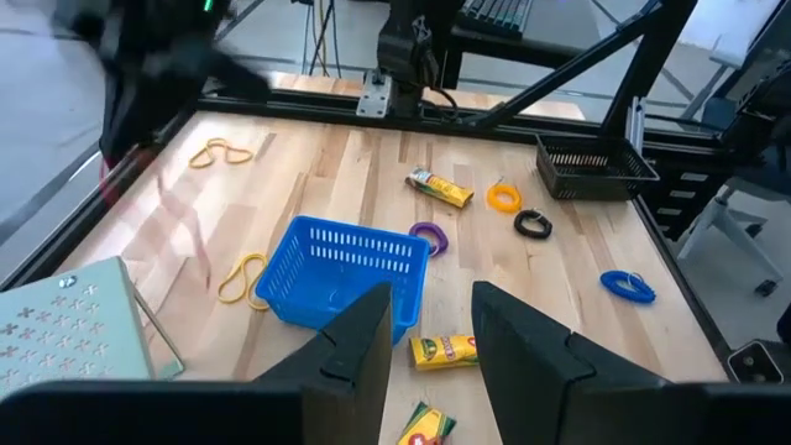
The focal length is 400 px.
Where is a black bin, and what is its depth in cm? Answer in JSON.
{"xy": [572, 160], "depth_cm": 67.4}
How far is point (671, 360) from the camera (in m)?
0.413
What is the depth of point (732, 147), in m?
0.704
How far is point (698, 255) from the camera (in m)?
1.769
